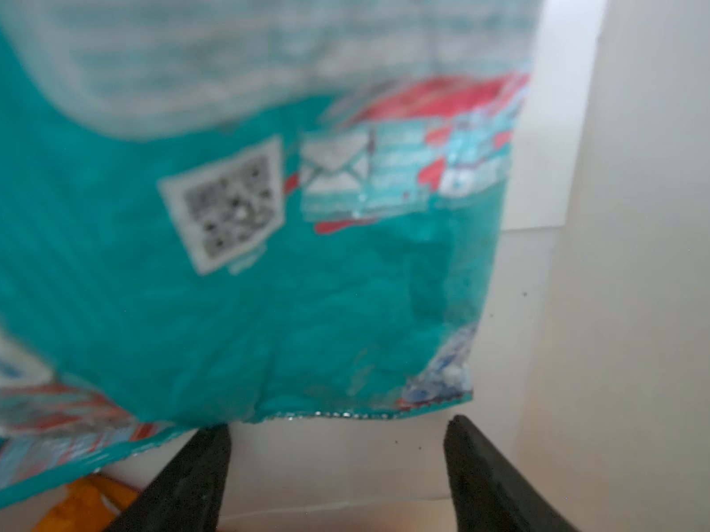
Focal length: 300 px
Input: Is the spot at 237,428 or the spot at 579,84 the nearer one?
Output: spot at 579,84
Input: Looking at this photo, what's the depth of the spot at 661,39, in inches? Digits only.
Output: 2.6
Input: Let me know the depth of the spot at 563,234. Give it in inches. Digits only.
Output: 3.0
